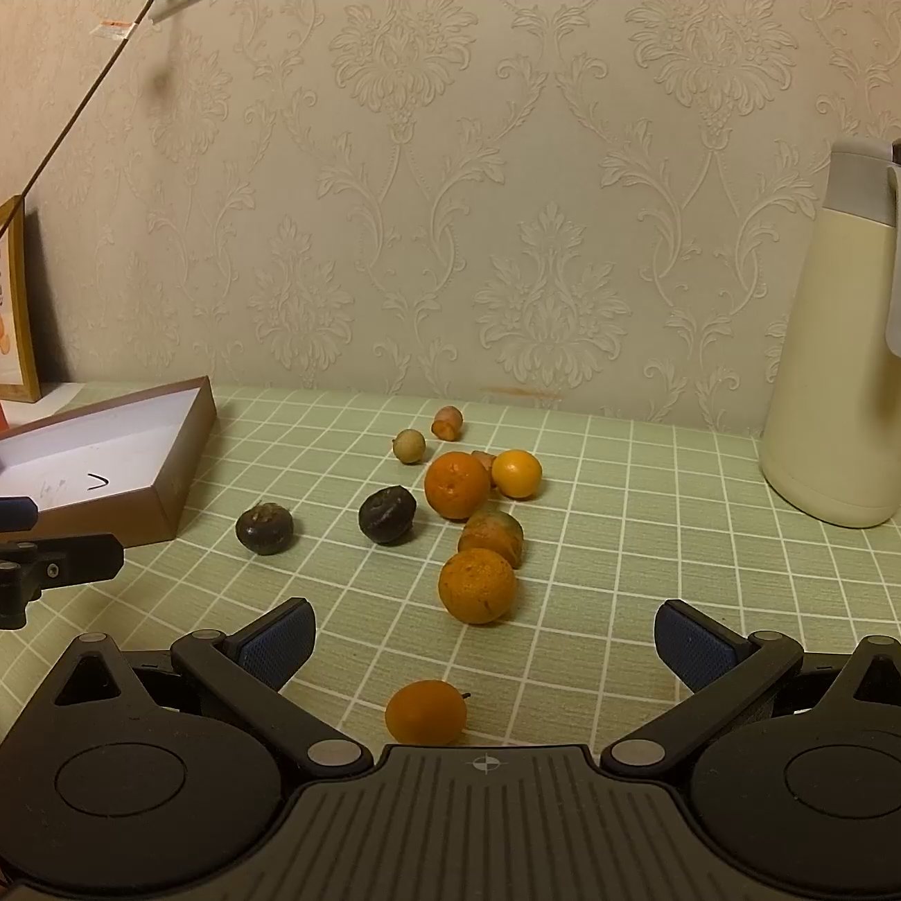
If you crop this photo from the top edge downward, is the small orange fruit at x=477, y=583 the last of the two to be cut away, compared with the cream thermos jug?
Yes.

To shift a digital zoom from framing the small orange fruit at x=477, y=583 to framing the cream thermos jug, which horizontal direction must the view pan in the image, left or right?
Right.

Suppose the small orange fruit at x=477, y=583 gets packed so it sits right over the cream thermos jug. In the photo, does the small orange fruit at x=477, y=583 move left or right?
Right.

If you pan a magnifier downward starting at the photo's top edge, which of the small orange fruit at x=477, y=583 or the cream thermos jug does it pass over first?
The cream thermos jug.

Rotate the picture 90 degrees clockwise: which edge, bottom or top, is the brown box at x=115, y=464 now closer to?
Top.

